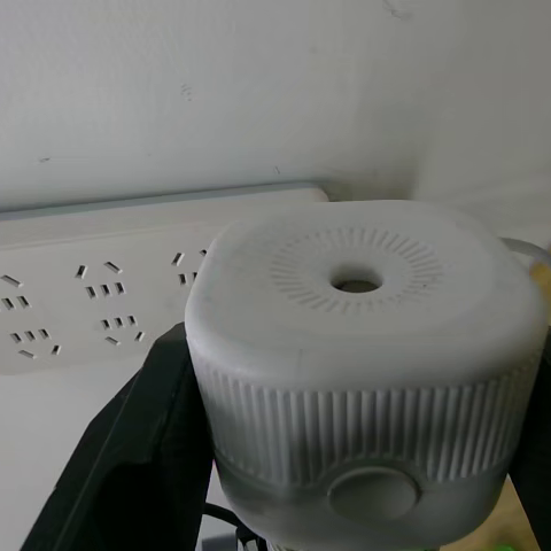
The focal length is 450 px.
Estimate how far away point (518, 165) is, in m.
0.236
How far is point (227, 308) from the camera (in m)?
0.069
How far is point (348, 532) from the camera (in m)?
0.074
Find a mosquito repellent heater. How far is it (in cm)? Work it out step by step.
Pixel: (366, 338)
Endpoints: (198, 382), (536, 370)
Apparent size = √((536 - 198)² + (382 - 370)²) = 338 px
Physical size ≈ 5.1 cm
Distance = focal length × physical size / apparent size = 450 × 5.1 / 338 = 6.8 cm
